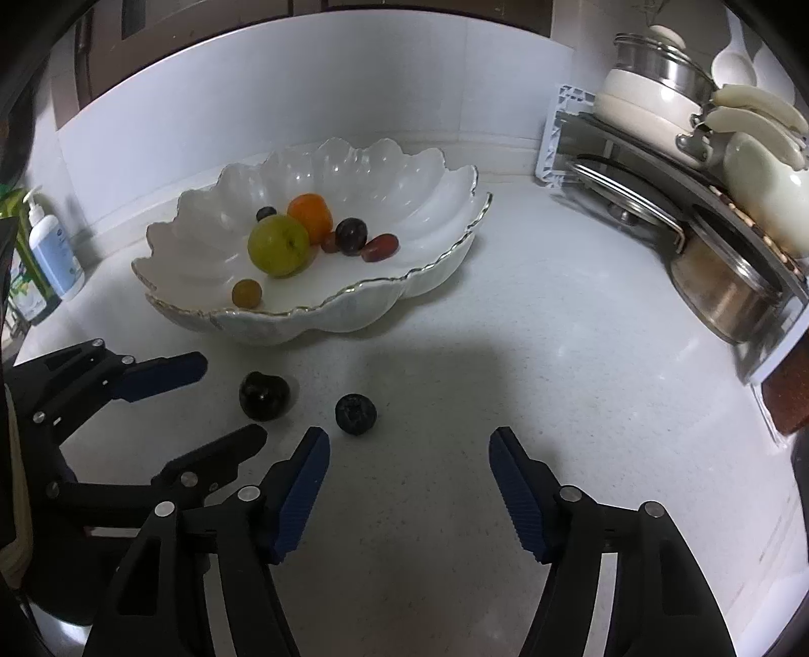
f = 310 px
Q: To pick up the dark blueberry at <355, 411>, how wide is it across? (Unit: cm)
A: ~2.2 cm.
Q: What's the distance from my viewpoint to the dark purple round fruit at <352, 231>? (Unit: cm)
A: ~22.5 cm.
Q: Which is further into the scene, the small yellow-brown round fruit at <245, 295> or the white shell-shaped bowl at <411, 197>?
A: The white shell-shaped bowl.
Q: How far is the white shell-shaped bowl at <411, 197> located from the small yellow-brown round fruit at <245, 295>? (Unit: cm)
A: ~18.1 cm.
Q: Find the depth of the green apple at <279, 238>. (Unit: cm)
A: ~19.9 cm.
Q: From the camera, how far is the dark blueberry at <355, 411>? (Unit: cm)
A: ~15.6 cm.
